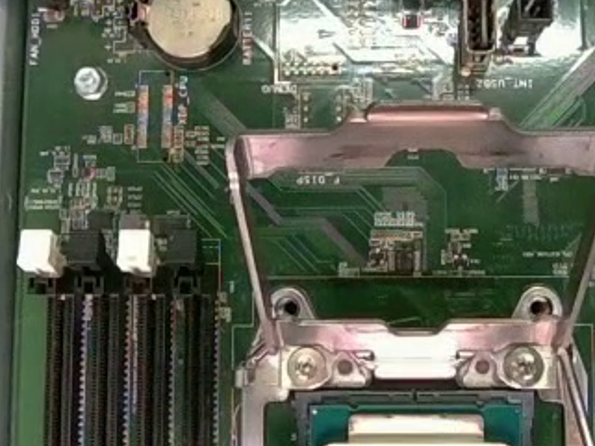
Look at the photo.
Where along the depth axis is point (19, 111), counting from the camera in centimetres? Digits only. 17.7
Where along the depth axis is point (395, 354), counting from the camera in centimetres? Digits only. 15.5
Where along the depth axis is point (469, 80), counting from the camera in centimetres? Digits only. 16.5
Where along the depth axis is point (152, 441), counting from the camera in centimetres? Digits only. 16.5
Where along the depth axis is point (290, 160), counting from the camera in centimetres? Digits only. 11.4
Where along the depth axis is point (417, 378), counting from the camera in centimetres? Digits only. 15.6
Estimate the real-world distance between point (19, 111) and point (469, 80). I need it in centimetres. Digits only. 10.5
